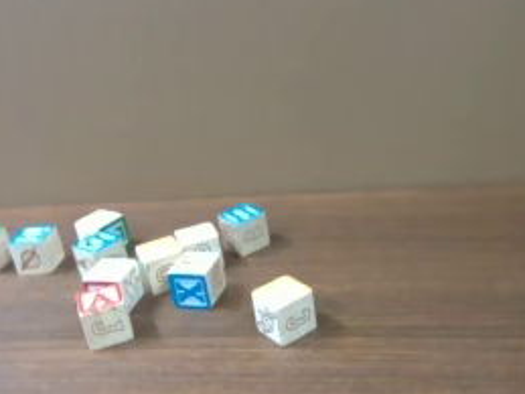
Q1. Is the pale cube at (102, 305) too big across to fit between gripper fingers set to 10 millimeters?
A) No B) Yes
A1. B)

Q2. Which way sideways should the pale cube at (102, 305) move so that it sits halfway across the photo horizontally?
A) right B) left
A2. A)

